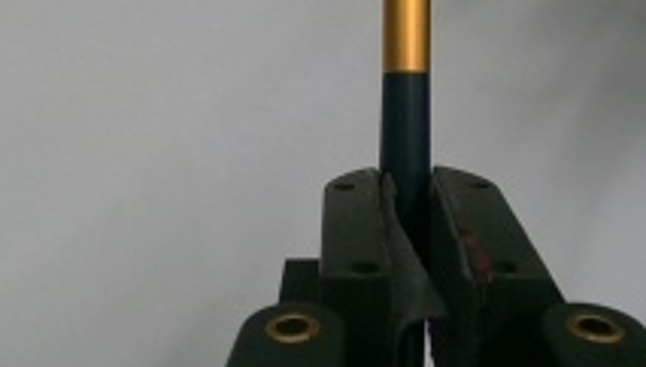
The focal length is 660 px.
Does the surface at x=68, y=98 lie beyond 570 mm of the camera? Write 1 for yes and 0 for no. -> 0
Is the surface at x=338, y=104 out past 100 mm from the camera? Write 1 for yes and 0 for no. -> 1
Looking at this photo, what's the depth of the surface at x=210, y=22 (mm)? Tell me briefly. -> 260 mm.
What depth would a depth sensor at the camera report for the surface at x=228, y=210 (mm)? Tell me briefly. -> 215 mm.
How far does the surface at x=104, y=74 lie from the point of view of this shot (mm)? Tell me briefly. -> I'd estimate 240 mm.
